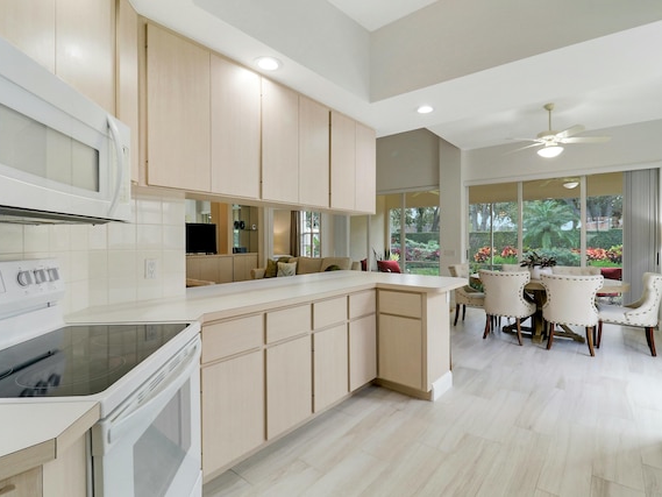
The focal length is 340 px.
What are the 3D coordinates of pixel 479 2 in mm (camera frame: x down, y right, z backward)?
(-1537, 930, -2167)

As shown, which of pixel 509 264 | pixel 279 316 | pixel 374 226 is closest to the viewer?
pixel 279 316

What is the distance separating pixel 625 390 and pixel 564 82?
2483 millimetres

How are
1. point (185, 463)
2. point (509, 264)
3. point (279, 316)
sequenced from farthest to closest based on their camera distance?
point (509, 264), point (279, 316), point (185, 463)

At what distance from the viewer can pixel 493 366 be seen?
11.2 feet

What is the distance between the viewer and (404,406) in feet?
8.37

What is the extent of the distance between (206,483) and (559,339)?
4.34 m

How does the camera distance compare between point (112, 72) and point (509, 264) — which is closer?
point (112, 72)

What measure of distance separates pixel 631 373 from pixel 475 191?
3.82m

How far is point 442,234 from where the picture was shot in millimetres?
6409

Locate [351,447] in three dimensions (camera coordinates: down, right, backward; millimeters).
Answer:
(1183, 123, -2046)

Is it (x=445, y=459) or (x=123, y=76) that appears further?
(x=445, y=459)

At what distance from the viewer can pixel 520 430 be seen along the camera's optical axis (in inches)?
89.0

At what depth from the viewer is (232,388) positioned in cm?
168

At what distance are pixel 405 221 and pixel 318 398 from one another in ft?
18.1

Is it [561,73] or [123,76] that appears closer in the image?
[123,76]

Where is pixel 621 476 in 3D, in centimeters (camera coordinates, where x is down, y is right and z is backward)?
(118, 150, -181)

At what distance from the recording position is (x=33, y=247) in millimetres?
1345

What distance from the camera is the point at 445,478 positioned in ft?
5.88

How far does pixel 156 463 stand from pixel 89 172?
0.94 m

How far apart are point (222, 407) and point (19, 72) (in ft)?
4.80

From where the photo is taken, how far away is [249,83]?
2.16 metres

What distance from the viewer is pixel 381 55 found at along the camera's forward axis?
2619mm
